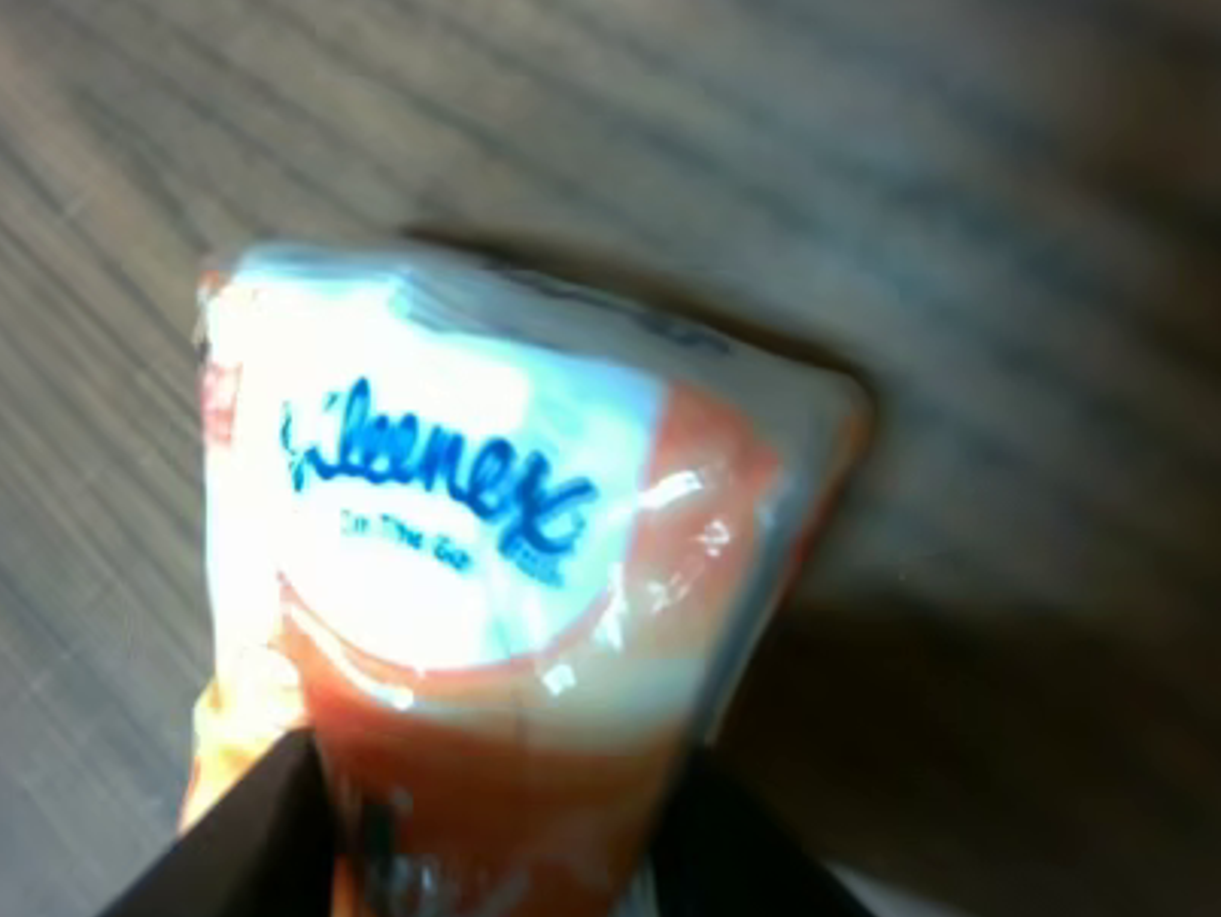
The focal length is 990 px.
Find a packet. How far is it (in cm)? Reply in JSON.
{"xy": [526, 472], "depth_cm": 7.5}
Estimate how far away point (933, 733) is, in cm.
8.7
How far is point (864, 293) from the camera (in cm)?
8.2
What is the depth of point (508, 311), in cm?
8.0
